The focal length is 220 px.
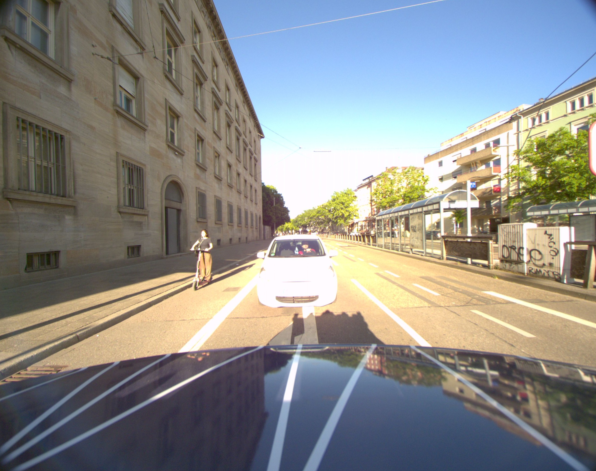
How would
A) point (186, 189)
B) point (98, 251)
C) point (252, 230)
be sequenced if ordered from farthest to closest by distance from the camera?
1. point (252, 230)
2. point (186, 189)
3. point (98, 251)

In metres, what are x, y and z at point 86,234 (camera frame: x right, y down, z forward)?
(-7.33, -0.05, 7.68)

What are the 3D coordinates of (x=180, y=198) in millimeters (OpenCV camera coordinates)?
(-7456, -2341, 13976)

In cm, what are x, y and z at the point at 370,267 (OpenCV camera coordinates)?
(313, 141, 943)

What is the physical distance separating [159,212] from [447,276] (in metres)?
13.3

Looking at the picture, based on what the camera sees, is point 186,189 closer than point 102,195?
No

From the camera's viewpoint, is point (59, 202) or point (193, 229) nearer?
point (59, 202)

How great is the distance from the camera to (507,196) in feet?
95.5

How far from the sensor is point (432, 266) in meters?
9.33

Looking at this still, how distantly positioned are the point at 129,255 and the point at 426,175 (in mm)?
48003

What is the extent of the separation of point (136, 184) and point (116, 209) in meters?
1.93

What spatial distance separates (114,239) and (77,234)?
1442 millimetres

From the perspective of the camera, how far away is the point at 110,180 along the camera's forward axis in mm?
8663

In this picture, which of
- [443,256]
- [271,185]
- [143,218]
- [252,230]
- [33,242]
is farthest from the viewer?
[271,185]

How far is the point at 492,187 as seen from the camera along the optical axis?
29577 mm

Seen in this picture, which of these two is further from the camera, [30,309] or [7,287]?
[7,287]

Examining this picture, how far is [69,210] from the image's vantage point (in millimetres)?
7068

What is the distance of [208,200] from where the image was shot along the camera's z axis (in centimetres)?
1762

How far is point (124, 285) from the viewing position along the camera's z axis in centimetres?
682

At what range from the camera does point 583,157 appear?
1930cm

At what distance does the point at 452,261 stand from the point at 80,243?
14509 mm

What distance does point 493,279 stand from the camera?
6.40m

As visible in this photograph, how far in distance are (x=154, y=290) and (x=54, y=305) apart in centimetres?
193
